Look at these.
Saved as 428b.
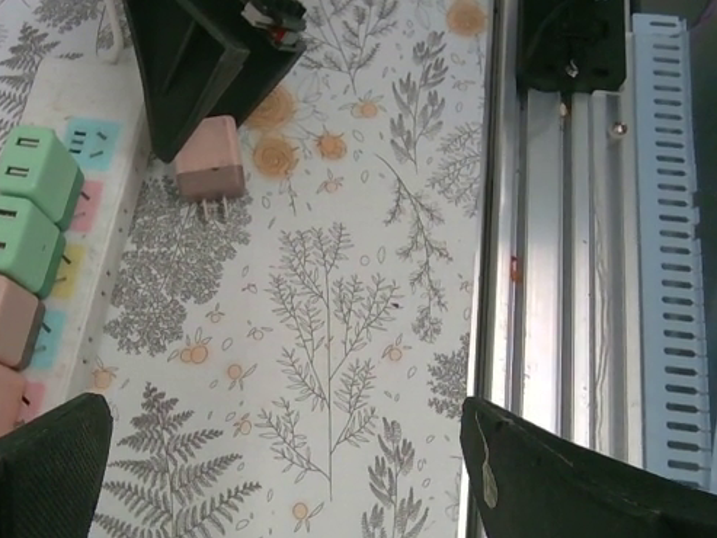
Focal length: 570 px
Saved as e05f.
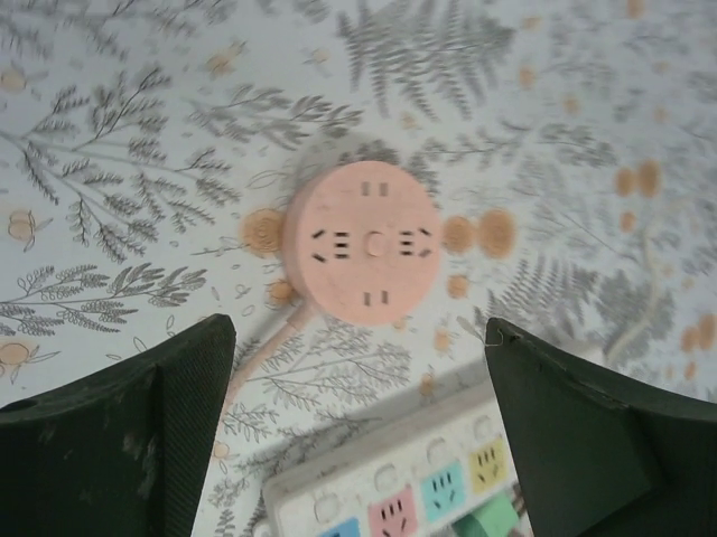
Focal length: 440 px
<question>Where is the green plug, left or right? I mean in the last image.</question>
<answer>right</answer>
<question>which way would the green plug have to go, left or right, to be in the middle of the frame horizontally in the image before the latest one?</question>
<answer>right</answer>
